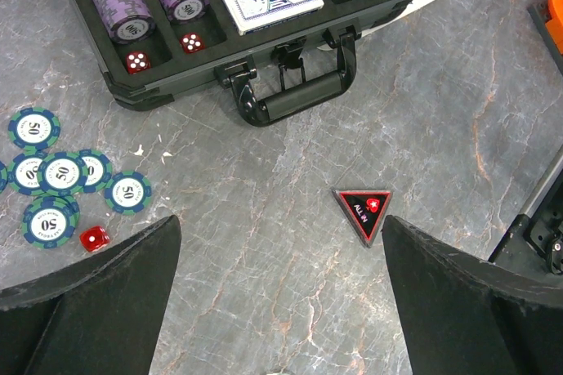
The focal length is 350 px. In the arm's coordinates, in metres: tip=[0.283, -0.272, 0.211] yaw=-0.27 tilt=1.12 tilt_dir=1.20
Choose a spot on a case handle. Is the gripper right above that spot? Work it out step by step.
Case handle: pixel (261, 113)
Going straight down, the gripper lands at: (238, 244)
Error right in the image ≈ 0.017 m
Error up in the image ≈ 0.125 m
Image right, in the arm's axes = (cos(yaw), sin(yaw)) = (cos(-0.27), sin(-0.27)) = (0.964, -0.267)
Image up, in the arm's axes = (-sin(yaw), cos(yaw)) = (0.267, 0.964)
Move = error right × image right + error up × image up = 0.017 × (0.964, -0.267) + 0.125 × (0.267, 0.964) = (0.050, 0.116) m
Target = tip + move = (0.283, -0.272) + (0.050, 0.116) = (0.333, -0.156) m
Distance to move = √(0.050² + 0.116²) = 0.126 m
Lined up (within 0.02 m)? 0.126 ≥ 0.02, so no
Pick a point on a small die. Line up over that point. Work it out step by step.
Small die: pixel (136, 58)
Going straight down, the gripper lands at: (238, 244)
Error right in the image ≈ -0.095 m
Error up in the image ≈ 0.153 m
Image right, in the arm's axes = (cos(yaw), sin(yaw)) = (cos(-0.27), sin(-0.27)) = (0.964, -0.267)
Image up, in the arm's axes = (-sin(yaw), cos(yaw)) = (0.267, 0.964)
Move = error right × image right + error up × image up = -0.095 × (0.964, -0.267) + 0.153 × (0.267, 0.964) = (-0.051, 0.173) m
Target = tip + move = (0.283, -0.272) + (-0.051, 0.173) = (0.232, -0.099) m
Distance to move = √((-0.051)² + 0.173²) = 0.180 m
Lined up before the move (within 0.02 m)? 0.180 ≥ 0.02, so no
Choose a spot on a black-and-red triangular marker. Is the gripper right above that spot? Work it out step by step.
Black-and-red triangular marker: pixel (363, 203)
Going straight down, the gripper lands at: (238, 244)
Error right in the image ≈ 0.128 m
Error up in the image ≈ 0.043 m
Image right, in the arm's axes = (cos(yaw), sin(yaw)) = (cos(-0.27), sin(-0.27)) = (0.964, -0.267)
Image up, in the arm's axes = (-sin(yaw), cos(yaw)) = (0.267, 0.964)
Move = error right × image right + error up × image up = 0.128 × (0.964, -0.267) + 0.043 × (0.267, 0.964) = (0.135, 0.007) m
Target = tip + move = (0.283, -0.272) + (0.135, 0.007) = (0.418, -0.265) m
Distance to move = √(0.135² + 0.007²) = 0.135 m
Lined up (within 0.02 m)? 0.135 ≥ 0.02, so no
